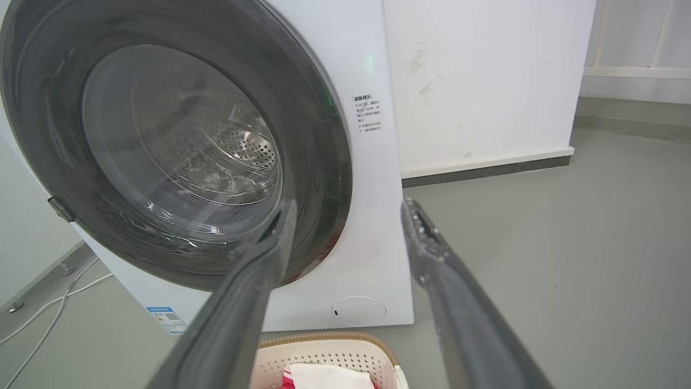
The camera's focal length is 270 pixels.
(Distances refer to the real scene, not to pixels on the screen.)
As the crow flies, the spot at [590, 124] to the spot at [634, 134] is 0.166 m.
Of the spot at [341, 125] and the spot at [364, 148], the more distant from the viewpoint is the spot at [364, 148].
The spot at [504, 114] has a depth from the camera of 0.902 m.
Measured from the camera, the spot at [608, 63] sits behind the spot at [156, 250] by 0.638 m.
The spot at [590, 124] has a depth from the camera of 1.178 m.
